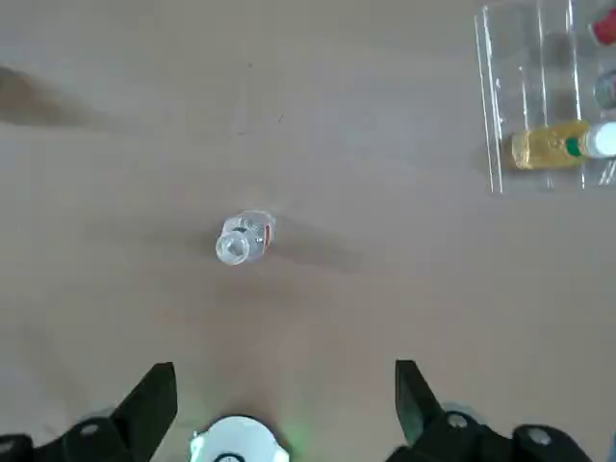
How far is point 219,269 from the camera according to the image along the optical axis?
26.25 inches

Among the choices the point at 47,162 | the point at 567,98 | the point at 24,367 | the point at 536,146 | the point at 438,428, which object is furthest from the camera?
the point at 24,367

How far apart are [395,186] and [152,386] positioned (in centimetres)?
56.0

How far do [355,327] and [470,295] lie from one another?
0.208 m

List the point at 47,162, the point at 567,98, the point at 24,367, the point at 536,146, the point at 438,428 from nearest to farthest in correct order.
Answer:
the point at 438,428 → the point at 536,146 → the point at 567,98 → the point at 47,162 → the point at 24,367

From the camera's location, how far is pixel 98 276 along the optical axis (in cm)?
68.0

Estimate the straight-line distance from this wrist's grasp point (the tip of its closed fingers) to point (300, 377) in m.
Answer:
0.577

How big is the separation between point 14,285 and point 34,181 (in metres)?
0.201

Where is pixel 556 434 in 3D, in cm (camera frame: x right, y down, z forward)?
(5.9, 4.8, 8.8)

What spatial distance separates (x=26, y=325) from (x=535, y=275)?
93.4cm

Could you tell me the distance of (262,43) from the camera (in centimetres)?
60.5

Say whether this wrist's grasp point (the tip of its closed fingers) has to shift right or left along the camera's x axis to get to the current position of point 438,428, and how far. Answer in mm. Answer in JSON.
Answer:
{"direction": "right", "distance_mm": 41}

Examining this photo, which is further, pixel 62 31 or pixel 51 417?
pixel 51 417

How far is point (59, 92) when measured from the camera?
0.633m

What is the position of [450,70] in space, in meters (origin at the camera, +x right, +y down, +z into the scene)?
(0.228, -0.261, 0.596)

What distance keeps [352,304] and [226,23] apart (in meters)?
0.518

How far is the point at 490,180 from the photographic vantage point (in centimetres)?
61.8

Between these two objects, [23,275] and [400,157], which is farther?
[23,275]

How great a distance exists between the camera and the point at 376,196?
0.632 m

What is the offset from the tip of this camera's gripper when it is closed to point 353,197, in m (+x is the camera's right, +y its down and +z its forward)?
(0.084, -0.114, 0.479)

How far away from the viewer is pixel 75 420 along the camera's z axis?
727mm

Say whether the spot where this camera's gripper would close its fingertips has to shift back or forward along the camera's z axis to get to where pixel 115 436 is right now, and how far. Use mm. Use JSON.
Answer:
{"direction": "back", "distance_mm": 64}

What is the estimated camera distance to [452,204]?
62.7 cm

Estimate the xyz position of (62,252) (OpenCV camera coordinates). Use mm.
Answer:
(-452, 37, 677)

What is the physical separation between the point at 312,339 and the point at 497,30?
0.597 m

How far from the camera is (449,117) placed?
60.7 cm

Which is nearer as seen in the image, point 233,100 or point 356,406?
point 233,100
